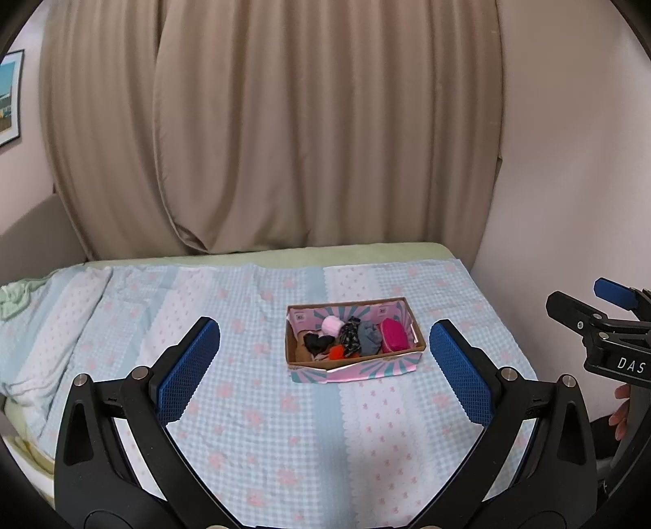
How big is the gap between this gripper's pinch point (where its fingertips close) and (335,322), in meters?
0.53

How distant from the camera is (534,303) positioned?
65.2cm

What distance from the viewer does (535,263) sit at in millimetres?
657

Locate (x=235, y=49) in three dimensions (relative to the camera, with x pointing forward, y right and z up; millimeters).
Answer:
(612, -315, 708)

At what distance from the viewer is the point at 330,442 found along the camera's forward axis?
0.44 metres

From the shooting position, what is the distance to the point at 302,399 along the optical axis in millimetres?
534

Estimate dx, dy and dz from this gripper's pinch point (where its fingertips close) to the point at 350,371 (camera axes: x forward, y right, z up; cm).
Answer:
(38.7, 5.6, -23.0)

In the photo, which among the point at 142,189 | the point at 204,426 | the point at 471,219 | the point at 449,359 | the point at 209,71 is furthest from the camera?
the point at 471,219

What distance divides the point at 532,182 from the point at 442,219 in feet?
1.55

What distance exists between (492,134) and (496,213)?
1.099 ft

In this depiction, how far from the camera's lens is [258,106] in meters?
0.75

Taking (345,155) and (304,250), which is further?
(304,250)

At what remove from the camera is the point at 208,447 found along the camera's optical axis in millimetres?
396

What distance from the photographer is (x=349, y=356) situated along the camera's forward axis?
57.8 cm

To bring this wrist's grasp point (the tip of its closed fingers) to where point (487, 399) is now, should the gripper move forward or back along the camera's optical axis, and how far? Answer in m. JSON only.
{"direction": "back", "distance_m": 0.071}

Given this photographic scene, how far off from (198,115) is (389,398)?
1.06 metres

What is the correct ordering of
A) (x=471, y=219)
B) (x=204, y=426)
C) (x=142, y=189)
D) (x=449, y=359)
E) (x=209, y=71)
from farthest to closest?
(x=471, y=219) → (x=142, y=189) → (x=209, y=71) → (x=204, y=426) → (x=449, y=359)

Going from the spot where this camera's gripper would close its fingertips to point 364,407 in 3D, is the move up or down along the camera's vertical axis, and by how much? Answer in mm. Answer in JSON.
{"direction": "down", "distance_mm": 331}

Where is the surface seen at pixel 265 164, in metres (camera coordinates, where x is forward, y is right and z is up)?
(0.854, -0.220, 0.323)

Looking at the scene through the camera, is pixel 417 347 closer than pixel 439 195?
Yes

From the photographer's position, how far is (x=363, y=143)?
85.8 cm

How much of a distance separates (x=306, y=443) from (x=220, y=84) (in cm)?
107.9

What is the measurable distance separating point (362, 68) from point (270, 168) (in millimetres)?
500

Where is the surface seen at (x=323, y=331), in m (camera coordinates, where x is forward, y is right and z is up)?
(0.650, -0.007, -0.208)

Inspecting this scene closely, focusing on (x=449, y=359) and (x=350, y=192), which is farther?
(x=350, y=192)

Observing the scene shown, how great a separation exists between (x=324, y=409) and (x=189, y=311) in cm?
56.0

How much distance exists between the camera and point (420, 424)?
453 millimetres
